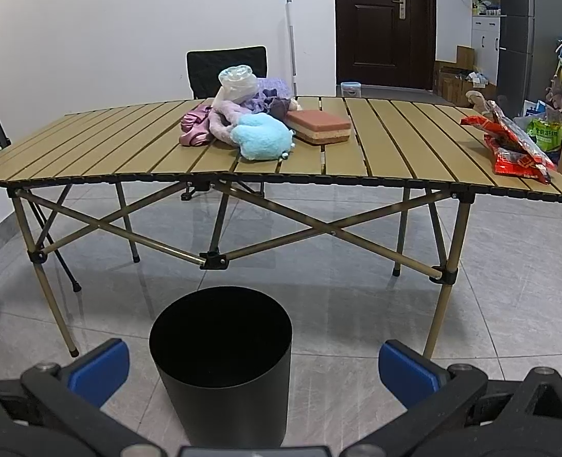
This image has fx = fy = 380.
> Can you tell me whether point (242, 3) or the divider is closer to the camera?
not in this picture
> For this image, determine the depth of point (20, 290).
106 centimeters
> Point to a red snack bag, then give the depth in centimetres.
(512, 157), 49 centimeters
